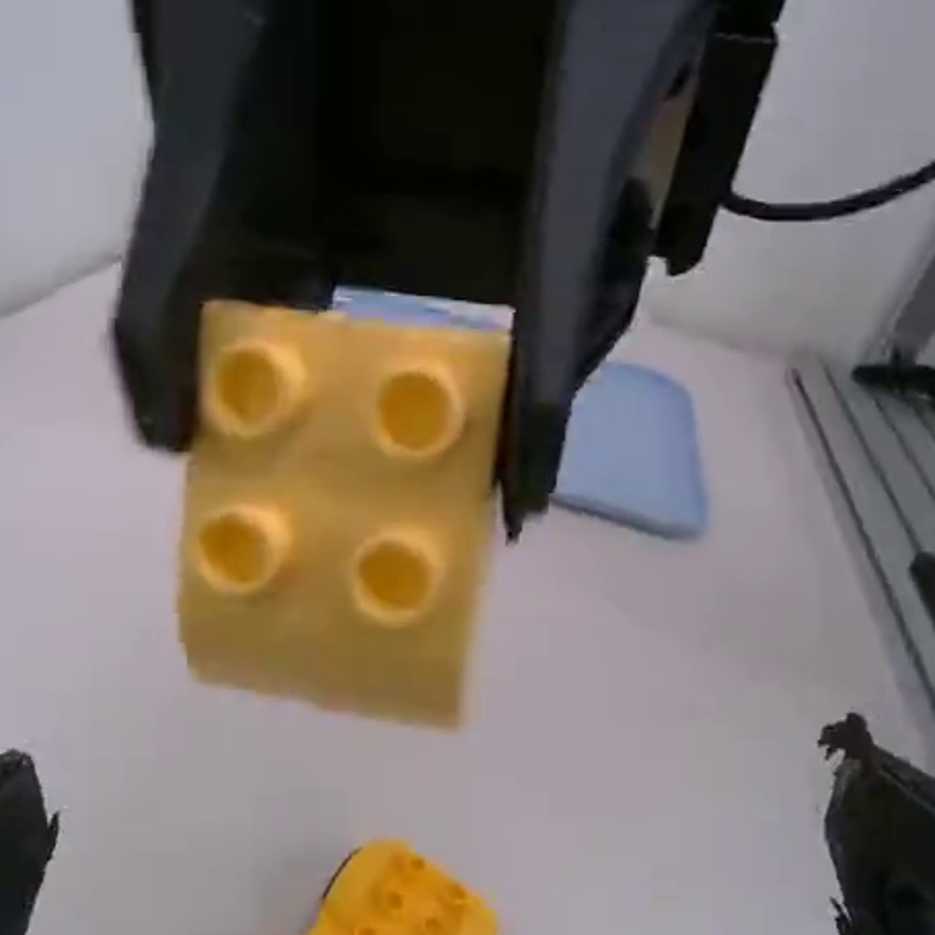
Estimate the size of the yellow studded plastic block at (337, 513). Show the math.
Real size ≈ 3.9 cm
Edge pixels: (318, 706), (357, 320)
Size in the image = √((357 - 318)² + (706 - 320)²) = 388 px
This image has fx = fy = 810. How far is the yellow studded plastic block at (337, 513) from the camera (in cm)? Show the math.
Distance from the camera = focal length × real size / size in the image = 810 × 3.9 / 388 = 8.1 cm
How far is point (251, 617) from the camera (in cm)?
7.9
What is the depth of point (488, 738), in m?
0.380
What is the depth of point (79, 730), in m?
0.335
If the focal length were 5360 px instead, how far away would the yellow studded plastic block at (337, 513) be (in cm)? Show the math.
Distance from the camera = focal length × real size / size in the image = 5360 × 3.9 / 388 = 53.9 cm
